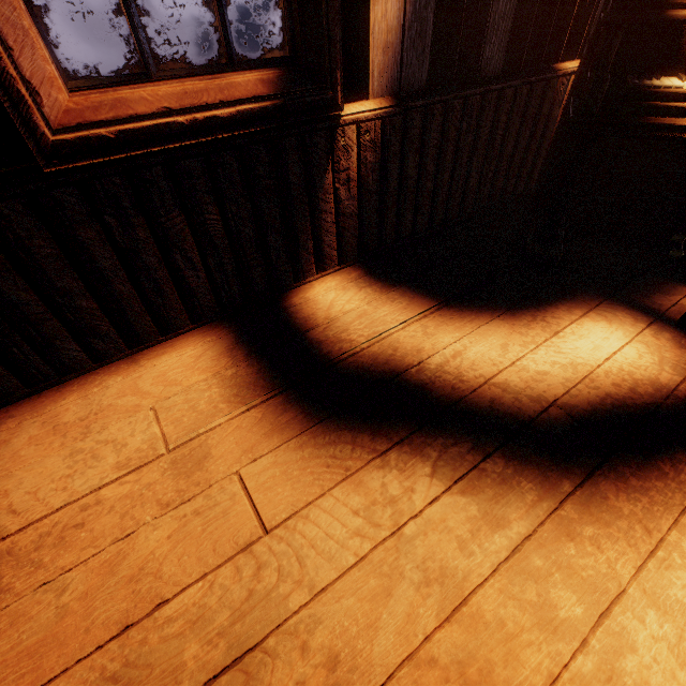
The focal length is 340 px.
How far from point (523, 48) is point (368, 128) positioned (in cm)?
122

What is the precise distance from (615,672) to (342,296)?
173 centimetres

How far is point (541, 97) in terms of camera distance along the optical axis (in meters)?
2.34

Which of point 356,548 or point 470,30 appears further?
point 470,30

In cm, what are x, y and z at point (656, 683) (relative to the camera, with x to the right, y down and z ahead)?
(77, 84, 85)

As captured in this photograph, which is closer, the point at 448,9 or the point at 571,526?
the point at 571,526

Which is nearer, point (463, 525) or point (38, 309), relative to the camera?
point (463, 525)

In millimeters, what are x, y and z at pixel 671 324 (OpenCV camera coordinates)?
(1666, -95, 1739)

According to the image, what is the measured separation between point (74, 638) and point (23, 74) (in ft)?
5.27

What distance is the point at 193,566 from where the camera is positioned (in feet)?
3.48

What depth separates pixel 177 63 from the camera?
6.64 metres

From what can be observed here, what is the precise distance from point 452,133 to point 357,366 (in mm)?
1569

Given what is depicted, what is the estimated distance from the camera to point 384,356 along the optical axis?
5.43ft

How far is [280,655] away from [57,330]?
148 cm

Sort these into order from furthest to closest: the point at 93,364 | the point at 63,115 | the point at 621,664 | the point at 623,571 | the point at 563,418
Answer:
the point at 93,364, the point at 563,418, the point at 63,115, the point at 623,571, the point at 621,664

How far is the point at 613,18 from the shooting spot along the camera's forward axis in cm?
160

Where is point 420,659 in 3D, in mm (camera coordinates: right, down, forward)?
(202, 825, 893)

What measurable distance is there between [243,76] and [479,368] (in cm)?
155

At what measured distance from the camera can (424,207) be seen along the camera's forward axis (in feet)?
7.57

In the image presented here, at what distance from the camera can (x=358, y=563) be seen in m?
1.05

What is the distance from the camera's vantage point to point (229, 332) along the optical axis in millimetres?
1816

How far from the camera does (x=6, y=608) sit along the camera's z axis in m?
1.00

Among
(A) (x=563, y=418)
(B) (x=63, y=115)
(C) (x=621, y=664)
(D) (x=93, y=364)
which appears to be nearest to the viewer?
(C) (x=621, y=664)
